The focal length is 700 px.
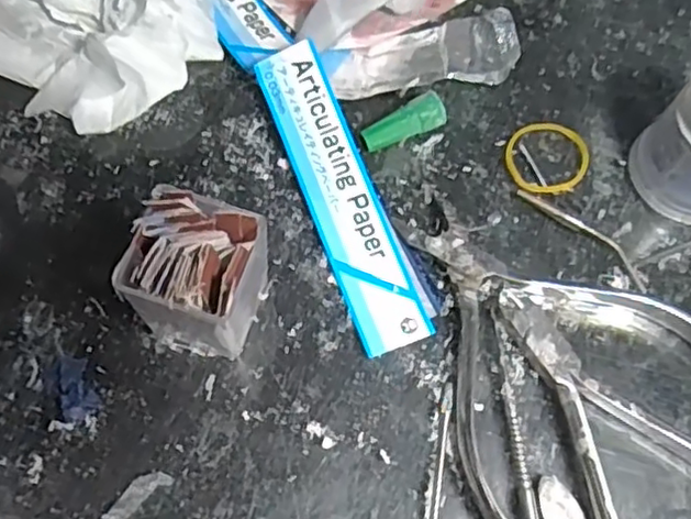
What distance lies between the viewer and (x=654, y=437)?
23.4 centimetres

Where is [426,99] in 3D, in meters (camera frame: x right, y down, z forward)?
(0.031, -0.060, 0.266)

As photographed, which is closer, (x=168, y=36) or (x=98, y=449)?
(x=98, y=449)

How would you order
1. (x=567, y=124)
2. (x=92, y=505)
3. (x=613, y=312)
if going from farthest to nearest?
(x=567, y=124) → (x=613, y=312) → (x=92, y=505)

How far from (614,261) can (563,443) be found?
0.231ft

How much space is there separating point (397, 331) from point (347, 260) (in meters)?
0.031

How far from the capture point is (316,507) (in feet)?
0.728

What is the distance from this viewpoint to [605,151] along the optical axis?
27.9 cm

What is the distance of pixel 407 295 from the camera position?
246 mm

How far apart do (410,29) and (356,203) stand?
3.39 inches

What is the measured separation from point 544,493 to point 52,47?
23.9 centimetres

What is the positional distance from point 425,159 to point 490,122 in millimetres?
32

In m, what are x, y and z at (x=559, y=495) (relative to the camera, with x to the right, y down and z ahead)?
(0.067, 0.074, 0.221)

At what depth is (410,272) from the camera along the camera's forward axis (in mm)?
250

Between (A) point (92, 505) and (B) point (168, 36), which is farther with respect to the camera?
(B) point (168, 36)

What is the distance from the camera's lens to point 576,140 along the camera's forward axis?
277 mm

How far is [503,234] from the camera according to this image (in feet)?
0.856

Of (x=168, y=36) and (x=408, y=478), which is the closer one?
(x=408, y=478)

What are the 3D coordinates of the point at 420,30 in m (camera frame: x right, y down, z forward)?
(0.031, -0.095, 0.292)

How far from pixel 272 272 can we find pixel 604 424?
4.89 inches

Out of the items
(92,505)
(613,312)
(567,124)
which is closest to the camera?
(92,505)

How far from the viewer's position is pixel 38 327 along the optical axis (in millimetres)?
239

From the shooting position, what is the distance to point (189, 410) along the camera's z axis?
23.1 cm
